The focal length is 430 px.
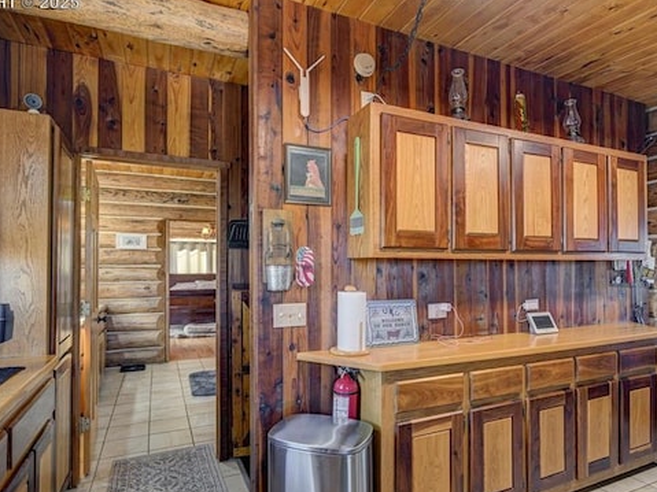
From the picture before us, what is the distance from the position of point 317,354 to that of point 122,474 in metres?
1.85

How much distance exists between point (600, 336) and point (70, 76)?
379 centimetres

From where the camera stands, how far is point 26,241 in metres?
2.19

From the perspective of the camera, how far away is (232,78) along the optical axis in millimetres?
3182

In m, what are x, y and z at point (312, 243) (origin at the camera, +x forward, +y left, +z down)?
(2.32, 0.09, -0.01)

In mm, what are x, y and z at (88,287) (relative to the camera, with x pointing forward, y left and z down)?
(3436, 1877, 325)

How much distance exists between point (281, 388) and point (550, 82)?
293cm

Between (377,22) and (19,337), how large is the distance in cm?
256

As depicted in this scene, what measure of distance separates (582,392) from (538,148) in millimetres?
1546

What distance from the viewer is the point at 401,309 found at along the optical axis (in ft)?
8.18

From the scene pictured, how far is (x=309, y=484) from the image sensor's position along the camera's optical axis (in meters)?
1.84

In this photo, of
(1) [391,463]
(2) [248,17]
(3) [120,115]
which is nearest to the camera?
(1) [391,463]

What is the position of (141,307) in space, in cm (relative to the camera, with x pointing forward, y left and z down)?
(640, 273, 91)

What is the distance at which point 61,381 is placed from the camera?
8.11 feet

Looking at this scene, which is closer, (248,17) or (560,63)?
(248,17)

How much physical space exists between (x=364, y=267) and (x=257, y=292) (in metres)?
0.62

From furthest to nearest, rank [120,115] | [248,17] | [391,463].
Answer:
[120,115], [248,17], [391,463]

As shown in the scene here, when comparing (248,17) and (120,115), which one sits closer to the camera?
(248,17)

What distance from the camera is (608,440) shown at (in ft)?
8.61

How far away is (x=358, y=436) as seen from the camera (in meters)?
1.91

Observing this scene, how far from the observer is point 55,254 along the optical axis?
230 centimetres

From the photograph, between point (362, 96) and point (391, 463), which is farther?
point (362, 96)

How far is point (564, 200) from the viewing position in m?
2.74
